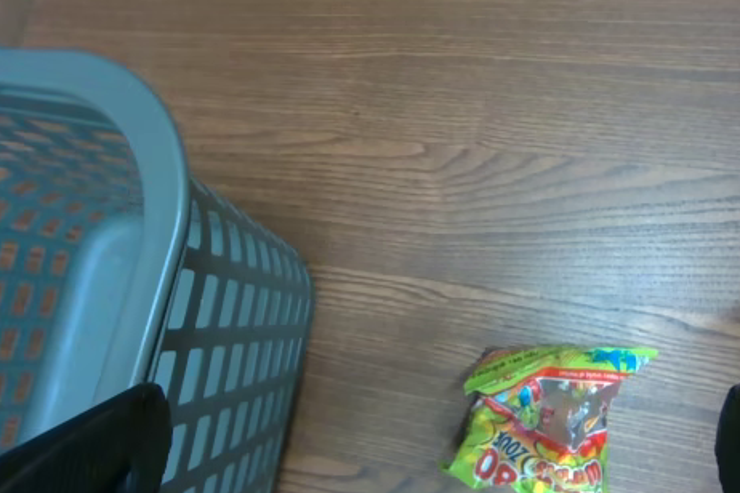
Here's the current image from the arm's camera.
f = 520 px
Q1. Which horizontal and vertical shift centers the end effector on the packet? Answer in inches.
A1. 2.9 inches right; 9.4 inches down.

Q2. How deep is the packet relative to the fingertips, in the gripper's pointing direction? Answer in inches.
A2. 8.1 inches.

